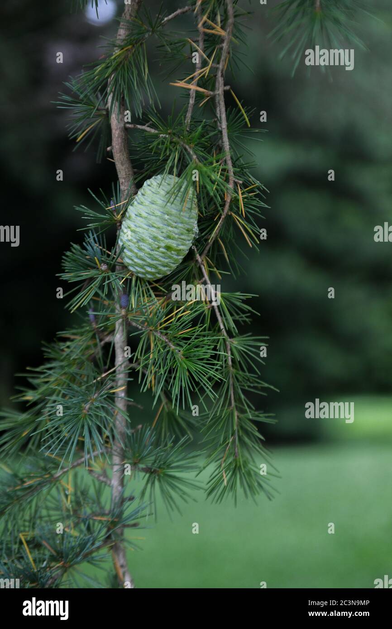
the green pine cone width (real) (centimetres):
5.5
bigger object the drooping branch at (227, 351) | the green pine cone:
drooping branch
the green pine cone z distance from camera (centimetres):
67.8
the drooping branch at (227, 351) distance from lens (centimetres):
72.3
